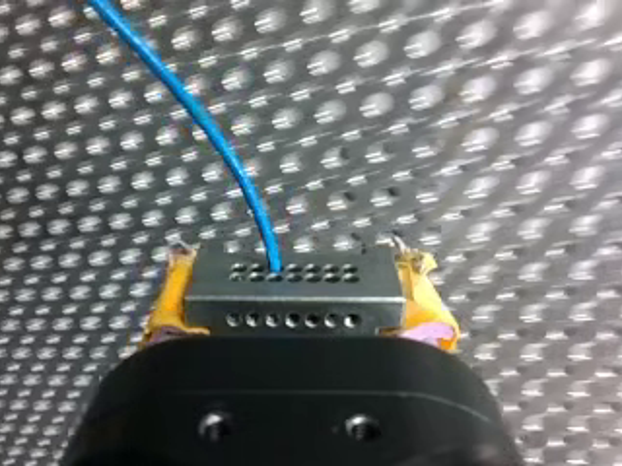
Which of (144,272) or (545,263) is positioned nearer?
(545,263)

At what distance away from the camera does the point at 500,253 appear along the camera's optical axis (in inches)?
10.14

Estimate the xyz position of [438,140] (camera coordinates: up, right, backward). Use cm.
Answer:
(3.8, 5.3, -24.5)

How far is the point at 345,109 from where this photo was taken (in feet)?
0.822

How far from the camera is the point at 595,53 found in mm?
221

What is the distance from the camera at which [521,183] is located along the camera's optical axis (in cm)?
24.4

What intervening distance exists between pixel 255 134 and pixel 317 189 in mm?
37

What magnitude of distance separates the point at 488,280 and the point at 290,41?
0.443ft

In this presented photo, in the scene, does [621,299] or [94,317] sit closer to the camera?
[621,299]

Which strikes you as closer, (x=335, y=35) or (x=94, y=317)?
(x=335, y=35)

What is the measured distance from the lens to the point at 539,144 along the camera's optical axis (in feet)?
0.777

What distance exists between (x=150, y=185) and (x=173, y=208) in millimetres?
16

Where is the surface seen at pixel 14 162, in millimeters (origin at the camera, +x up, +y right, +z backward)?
(37, -156, -307)

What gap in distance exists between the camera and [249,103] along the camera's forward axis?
261mm

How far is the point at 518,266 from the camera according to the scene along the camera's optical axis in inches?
10.14

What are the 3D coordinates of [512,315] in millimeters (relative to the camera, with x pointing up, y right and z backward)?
(-37, 91, -267)

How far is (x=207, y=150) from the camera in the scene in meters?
0.275

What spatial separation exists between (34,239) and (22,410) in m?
0.134

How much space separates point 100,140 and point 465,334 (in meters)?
0.200

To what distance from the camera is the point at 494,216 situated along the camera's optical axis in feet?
0.826

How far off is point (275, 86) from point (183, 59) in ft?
0.143
